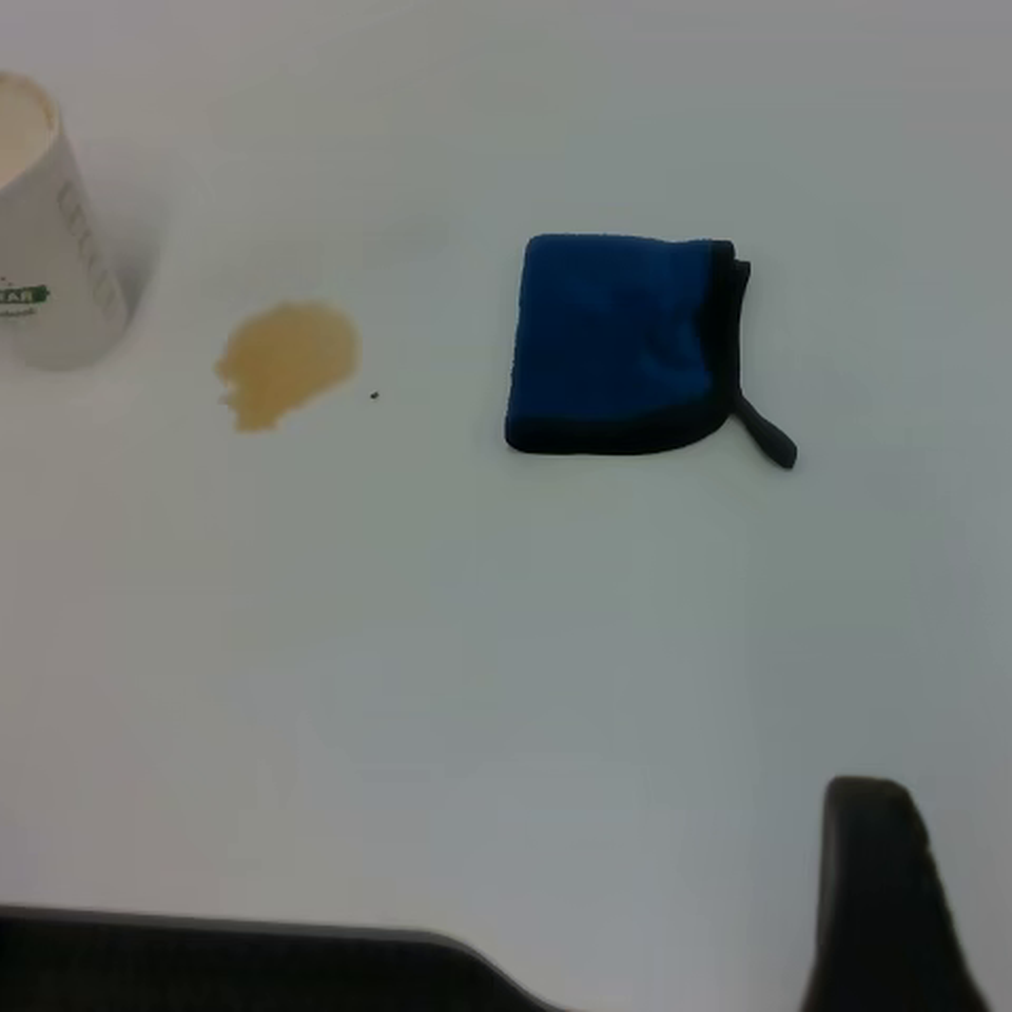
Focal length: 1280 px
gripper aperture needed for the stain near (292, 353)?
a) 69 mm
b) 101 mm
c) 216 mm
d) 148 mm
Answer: a)
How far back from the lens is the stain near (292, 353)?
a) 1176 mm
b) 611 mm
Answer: b)
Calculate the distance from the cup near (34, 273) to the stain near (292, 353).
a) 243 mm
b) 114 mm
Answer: b)
